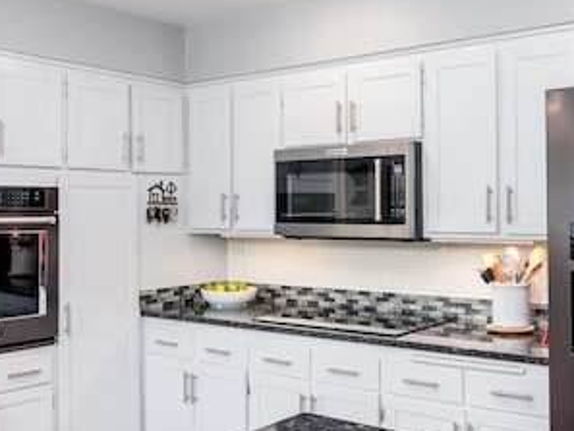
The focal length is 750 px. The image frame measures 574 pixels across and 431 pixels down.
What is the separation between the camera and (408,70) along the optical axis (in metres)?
3.35

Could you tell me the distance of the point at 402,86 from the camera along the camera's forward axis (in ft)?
11.1

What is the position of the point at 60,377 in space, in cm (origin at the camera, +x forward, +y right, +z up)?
(364, -108, -78)

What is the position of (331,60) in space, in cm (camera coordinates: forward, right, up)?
(362, 22, 74)

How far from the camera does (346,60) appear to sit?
358 cm

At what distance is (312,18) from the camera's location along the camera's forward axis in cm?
370

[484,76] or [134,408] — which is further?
[134,408]

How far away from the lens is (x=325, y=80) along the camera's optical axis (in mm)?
3654

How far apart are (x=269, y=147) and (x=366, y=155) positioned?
2.19 ft

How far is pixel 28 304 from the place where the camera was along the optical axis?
3.54 meters

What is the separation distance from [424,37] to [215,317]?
1647 mm

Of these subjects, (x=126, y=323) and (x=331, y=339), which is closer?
(x=331, y=339)

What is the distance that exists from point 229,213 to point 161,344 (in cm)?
78

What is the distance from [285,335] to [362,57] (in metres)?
1.34

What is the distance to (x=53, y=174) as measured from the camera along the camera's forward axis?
364 centimetres

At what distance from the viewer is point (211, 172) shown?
415cm

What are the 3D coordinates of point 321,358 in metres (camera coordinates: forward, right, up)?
(3.26, 0.16, -0.63)

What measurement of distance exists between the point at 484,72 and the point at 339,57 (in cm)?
76

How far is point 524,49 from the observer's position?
3.00 meters

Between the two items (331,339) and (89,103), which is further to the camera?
(89,103)

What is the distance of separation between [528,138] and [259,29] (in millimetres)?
1595
